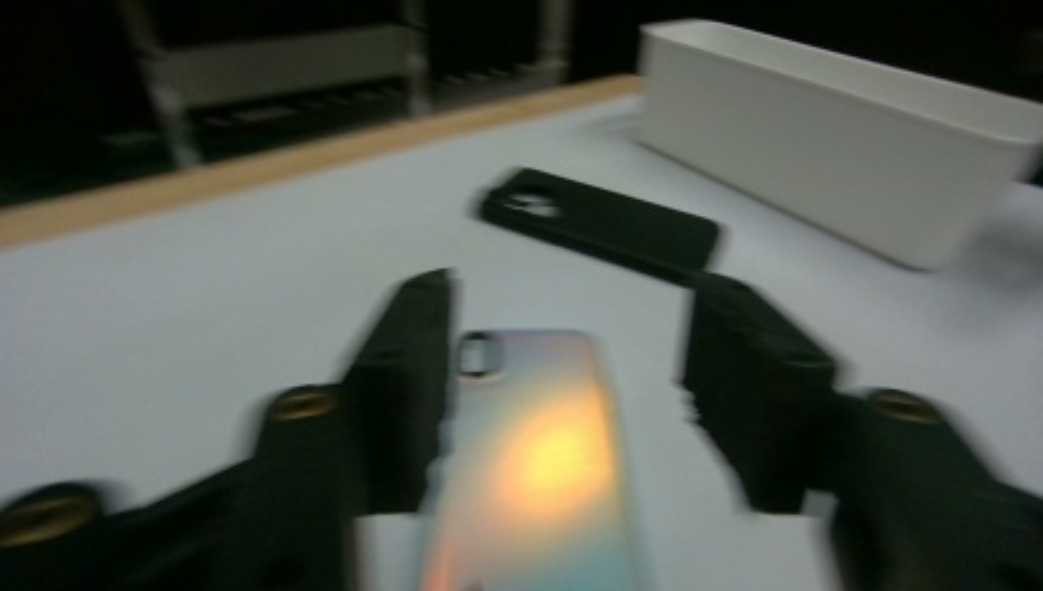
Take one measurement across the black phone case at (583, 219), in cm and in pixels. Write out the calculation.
Actual size ≈ 15.6 cm
Edge pixels: (489, 192), (708, 256)
Size in pixels = √((708 − 489)² + (256 − 192)²) = 228 px
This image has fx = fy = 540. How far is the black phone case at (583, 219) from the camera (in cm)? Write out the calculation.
Depth = focal length × actual size / size in pixels = 540 × 15.6 / 228 = 36.9 cm
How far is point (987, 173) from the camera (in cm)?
30.2
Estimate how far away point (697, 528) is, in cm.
20.6
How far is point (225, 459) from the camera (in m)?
0.215
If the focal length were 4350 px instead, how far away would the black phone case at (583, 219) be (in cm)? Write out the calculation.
Depth = focal length × actual size / size in pixels = 4350 × 15.6 / 228 = 297.6 cm
